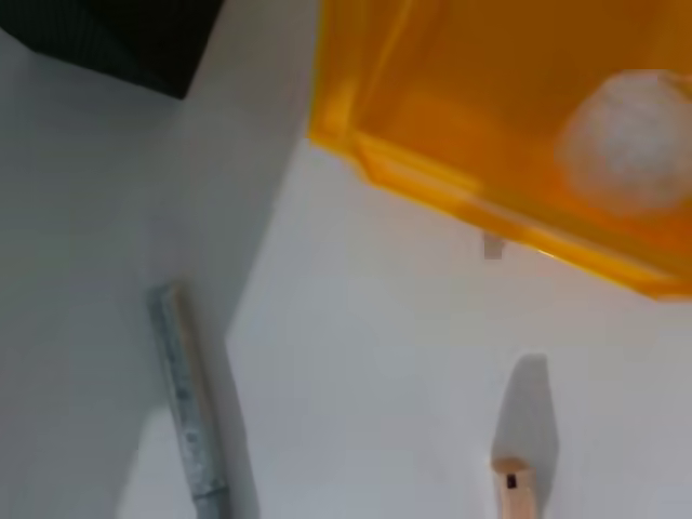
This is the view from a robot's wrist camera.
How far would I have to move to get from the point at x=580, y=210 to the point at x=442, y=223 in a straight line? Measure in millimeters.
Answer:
50
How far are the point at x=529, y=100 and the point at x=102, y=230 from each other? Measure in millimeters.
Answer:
176
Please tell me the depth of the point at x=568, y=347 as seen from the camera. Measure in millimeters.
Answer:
244
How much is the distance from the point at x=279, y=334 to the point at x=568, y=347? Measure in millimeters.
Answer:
109
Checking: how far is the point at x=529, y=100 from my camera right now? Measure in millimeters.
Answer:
251
